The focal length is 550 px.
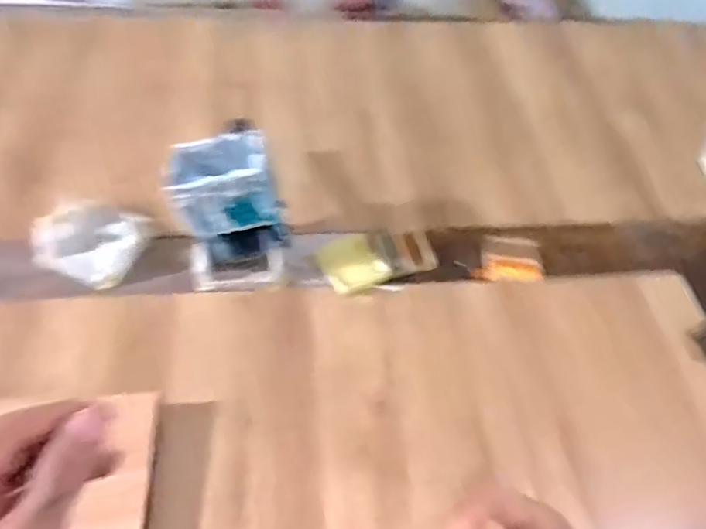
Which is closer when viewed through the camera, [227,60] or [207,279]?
[207,279]

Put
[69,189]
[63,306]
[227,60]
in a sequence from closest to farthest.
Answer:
[63,306] < [69,189] < [227,60]

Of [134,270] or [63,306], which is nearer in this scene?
[63,306]

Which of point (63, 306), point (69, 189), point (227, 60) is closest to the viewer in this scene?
point (63, 306)

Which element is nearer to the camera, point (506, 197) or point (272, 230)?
point (272, 230)

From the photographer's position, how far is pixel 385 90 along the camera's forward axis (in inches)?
37.93

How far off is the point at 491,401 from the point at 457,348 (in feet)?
0.243

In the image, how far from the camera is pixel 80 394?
648mm

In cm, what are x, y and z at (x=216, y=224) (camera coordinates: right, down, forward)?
(-16.2, -4.7, 65.0)

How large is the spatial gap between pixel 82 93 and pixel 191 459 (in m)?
0.664

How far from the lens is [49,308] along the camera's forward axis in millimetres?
628

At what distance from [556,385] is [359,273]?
0.922 ft

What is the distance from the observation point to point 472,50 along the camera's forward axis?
3.400 ft

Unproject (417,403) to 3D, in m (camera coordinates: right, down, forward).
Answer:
(0.075, 0.162, 0.641)

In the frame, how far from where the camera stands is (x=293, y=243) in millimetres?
749

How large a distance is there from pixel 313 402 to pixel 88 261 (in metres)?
0.334

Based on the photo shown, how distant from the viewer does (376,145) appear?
0.902 metres

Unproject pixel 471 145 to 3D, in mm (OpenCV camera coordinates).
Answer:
(198, -200, 917)

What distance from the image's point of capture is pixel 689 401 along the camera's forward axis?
0.682 meters

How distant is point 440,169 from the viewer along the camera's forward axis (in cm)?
88.8

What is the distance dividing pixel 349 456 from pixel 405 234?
309 mm

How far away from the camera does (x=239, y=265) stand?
2.334ft

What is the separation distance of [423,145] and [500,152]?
129mm
